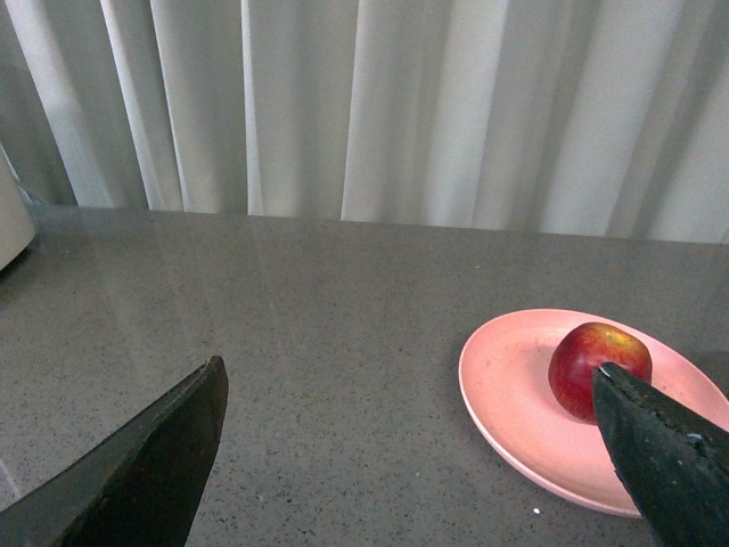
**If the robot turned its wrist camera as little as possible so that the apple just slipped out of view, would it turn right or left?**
left

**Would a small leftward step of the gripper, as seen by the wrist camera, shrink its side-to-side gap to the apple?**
no

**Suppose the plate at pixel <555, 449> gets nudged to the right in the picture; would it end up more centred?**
no

